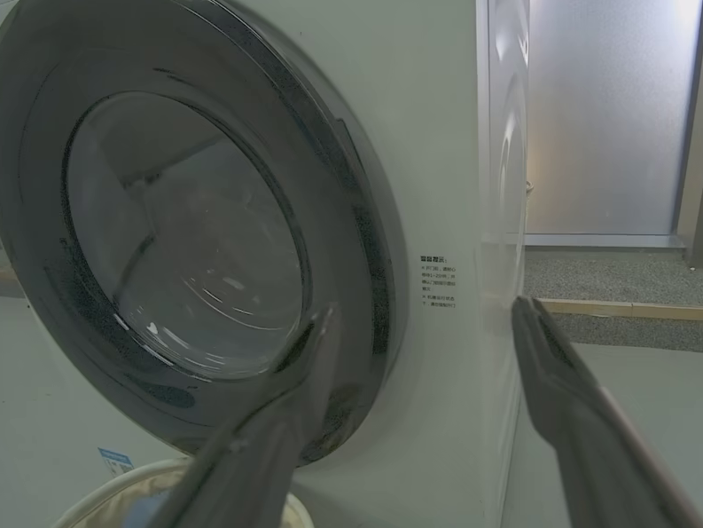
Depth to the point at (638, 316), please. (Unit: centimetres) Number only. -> 93.5
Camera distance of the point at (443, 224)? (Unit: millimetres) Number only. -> 342
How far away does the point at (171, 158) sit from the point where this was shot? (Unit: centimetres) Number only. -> 46.7
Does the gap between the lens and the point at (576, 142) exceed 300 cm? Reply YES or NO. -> NO
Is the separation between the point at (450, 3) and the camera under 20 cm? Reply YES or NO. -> NO
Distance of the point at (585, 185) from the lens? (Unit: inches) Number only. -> 47.0
